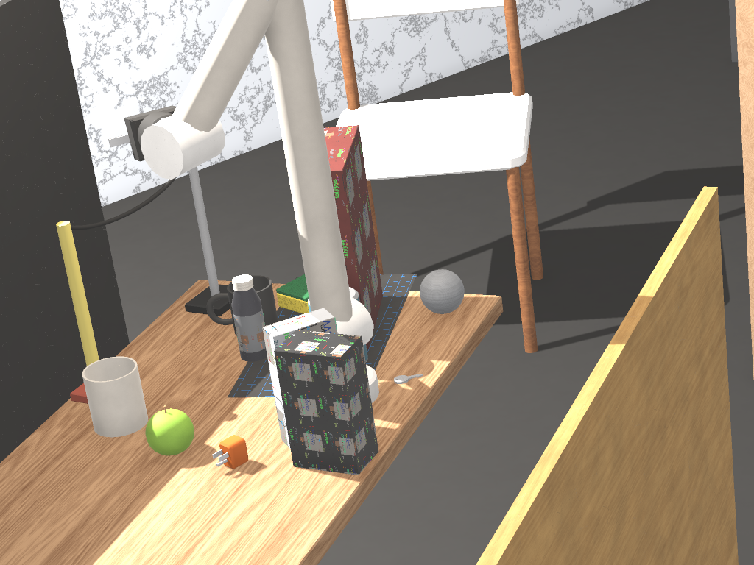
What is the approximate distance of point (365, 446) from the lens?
7.774 feet

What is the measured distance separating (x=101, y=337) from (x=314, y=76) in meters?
0.872

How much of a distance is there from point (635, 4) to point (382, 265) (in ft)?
7.068

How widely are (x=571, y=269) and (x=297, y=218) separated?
198.2cm

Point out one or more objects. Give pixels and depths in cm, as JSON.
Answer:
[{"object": "ball", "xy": [442, 291], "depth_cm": 272.8}, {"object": "bottle", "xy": [248, 319], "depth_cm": 267.4}]

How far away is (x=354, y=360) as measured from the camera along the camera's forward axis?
91.46 inches

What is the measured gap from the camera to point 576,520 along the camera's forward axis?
203.9cm

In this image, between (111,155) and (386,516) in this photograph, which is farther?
(111,155)

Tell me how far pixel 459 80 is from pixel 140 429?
3.353 meters

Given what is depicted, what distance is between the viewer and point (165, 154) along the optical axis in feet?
7.532

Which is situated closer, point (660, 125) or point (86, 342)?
point (86, 342)

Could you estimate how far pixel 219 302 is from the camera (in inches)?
113.24

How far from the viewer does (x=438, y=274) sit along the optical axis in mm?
2740

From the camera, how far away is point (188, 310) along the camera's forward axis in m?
2.891

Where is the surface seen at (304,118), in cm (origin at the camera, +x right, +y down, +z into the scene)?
(-9.4, -21.3, 236.1)

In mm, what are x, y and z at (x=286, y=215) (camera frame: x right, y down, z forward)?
(-244, -179, 4880)

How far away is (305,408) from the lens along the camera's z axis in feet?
7.704
